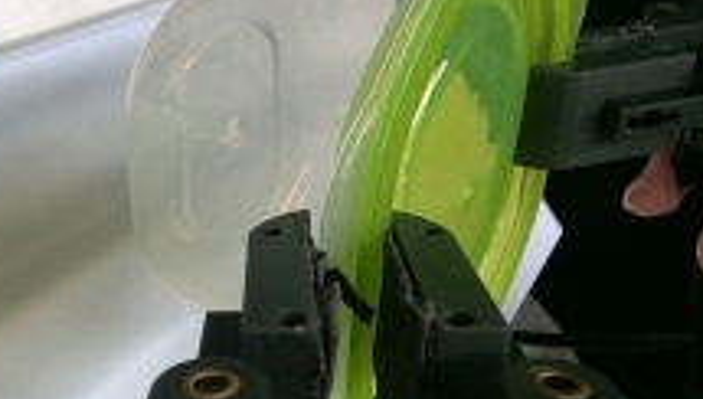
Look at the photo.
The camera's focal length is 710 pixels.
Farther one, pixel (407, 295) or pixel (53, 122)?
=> pixel (53, 122)
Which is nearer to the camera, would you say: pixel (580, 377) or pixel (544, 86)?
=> pixel (580, 377)
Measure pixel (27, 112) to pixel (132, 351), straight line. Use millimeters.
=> 101
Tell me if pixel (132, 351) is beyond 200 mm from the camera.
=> yes
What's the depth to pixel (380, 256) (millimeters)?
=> 107
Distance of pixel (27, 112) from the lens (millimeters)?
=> 266
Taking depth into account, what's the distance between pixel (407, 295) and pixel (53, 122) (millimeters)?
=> 227
